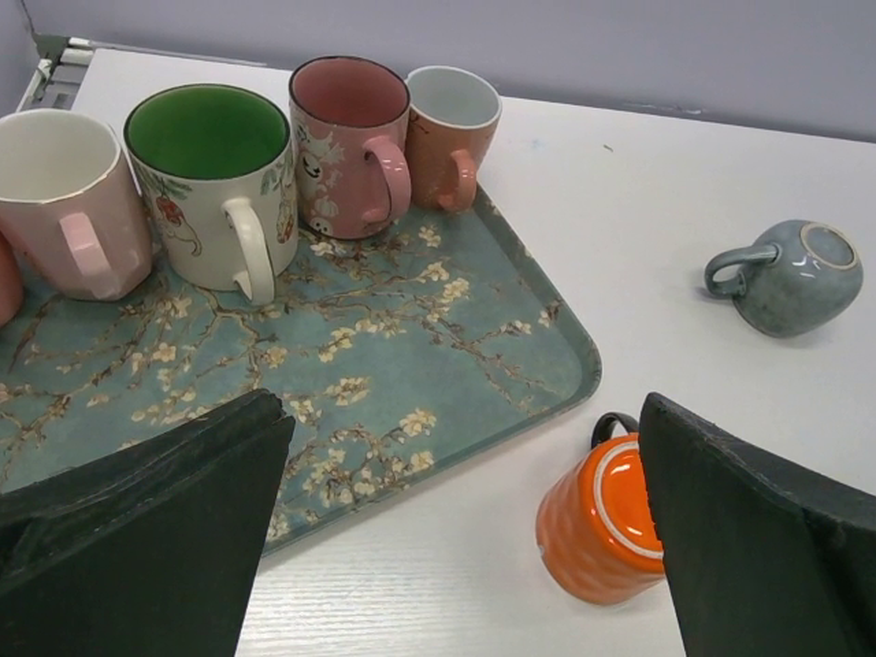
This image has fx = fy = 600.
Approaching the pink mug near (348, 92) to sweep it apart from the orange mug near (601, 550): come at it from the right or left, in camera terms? right
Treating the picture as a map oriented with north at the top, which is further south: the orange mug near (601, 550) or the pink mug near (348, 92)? the orange mug
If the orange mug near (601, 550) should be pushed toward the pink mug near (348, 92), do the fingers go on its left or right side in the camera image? right
